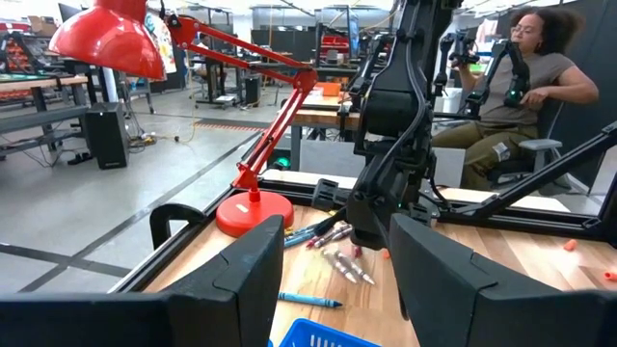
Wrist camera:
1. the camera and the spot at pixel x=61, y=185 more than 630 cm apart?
no
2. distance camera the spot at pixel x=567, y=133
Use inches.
101.3 in
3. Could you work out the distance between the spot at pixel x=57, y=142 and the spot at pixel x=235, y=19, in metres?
3.182 m
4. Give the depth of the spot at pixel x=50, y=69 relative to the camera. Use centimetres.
325.2 cm
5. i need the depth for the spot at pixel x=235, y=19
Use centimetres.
508.1 cm
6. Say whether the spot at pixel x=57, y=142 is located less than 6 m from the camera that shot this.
yes
